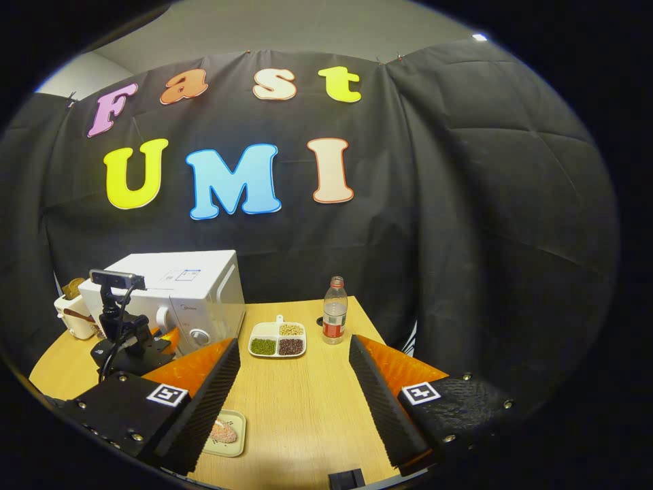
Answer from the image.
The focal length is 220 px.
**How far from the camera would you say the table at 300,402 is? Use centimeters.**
33.5 centimeters or so.

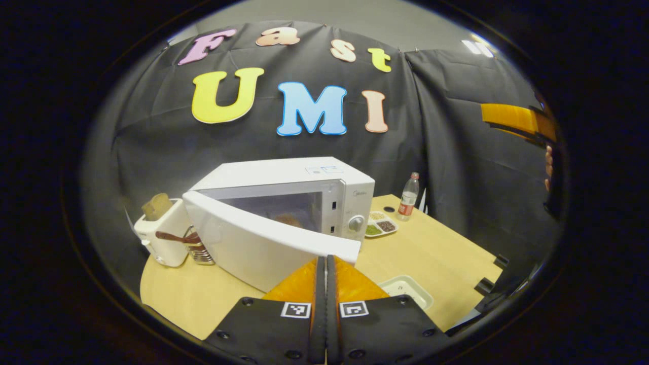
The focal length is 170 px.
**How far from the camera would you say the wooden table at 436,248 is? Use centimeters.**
44.3 centimeters or so.

